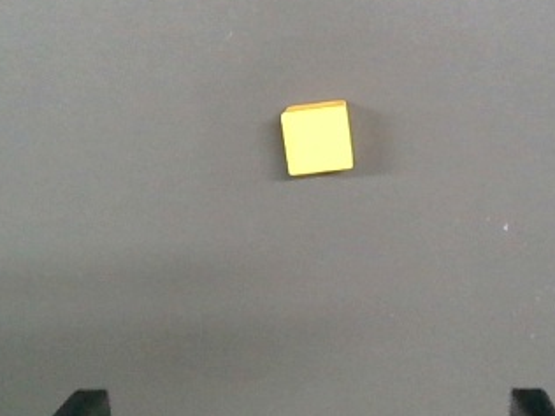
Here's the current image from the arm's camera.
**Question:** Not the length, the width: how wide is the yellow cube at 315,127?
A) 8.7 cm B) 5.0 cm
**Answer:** B

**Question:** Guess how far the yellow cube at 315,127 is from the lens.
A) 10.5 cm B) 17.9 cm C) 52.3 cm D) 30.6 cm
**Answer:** C

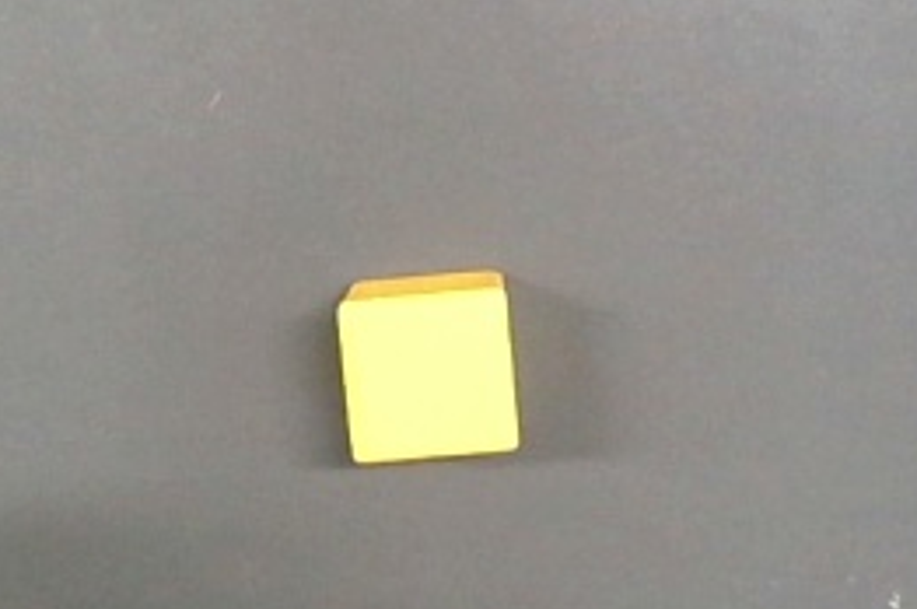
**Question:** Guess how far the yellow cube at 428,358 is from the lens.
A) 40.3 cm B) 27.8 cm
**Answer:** A

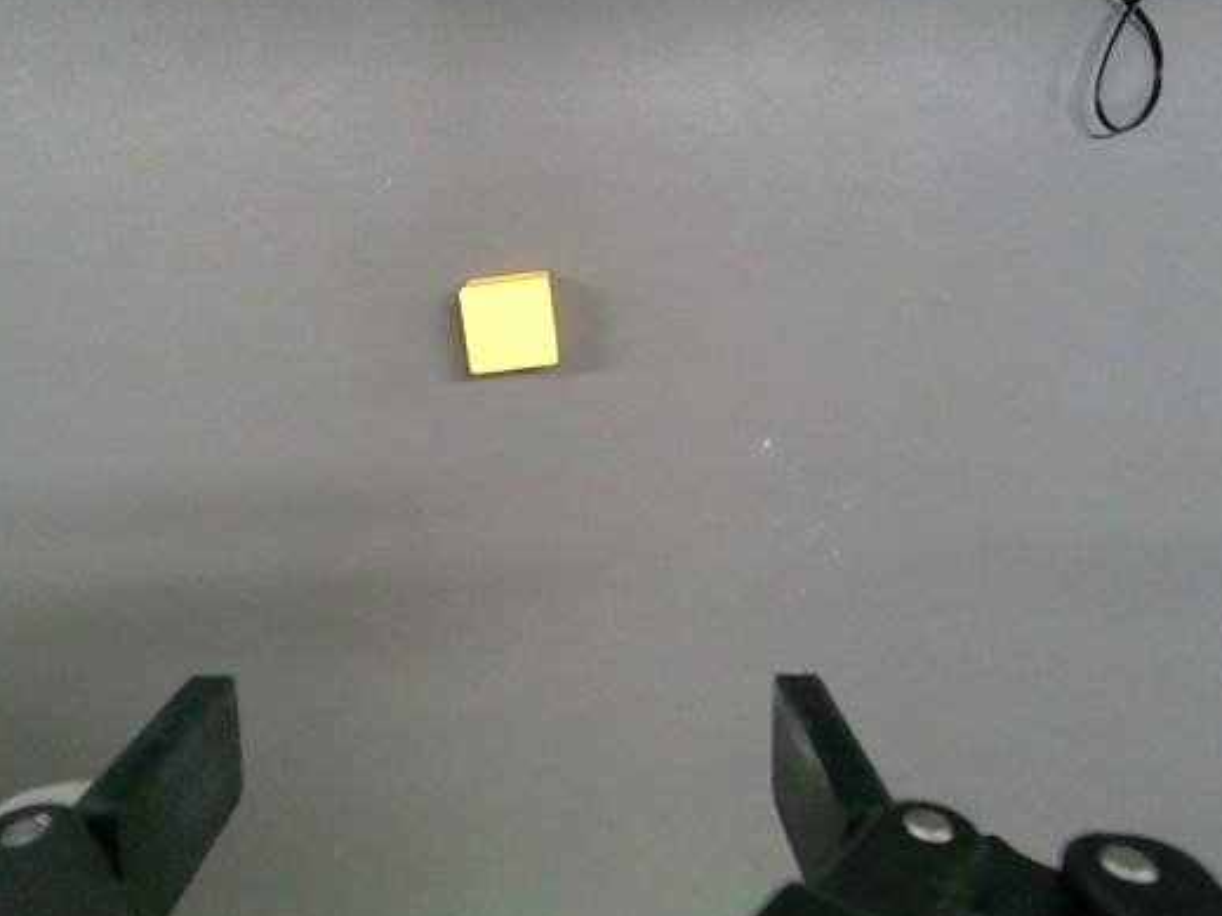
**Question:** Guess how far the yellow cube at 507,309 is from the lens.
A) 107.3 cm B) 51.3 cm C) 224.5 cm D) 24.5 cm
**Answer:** B

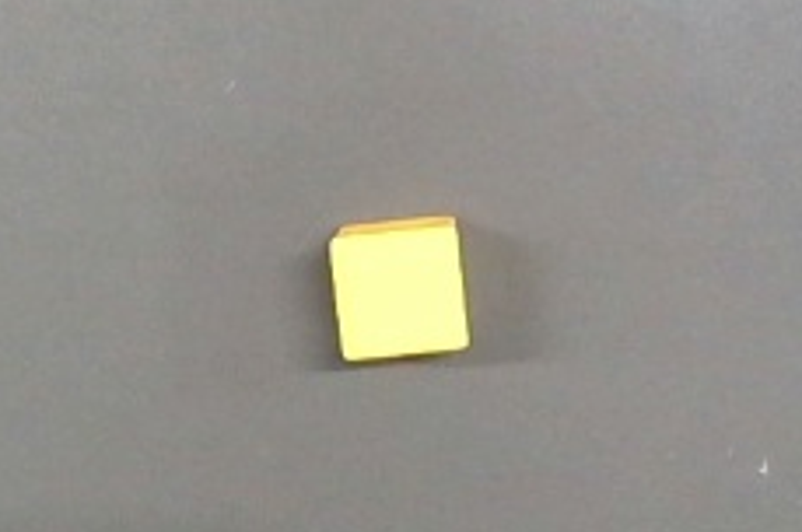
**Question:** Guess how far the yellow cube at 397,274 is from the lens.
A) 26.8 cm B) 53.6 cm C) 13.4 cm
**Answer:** B

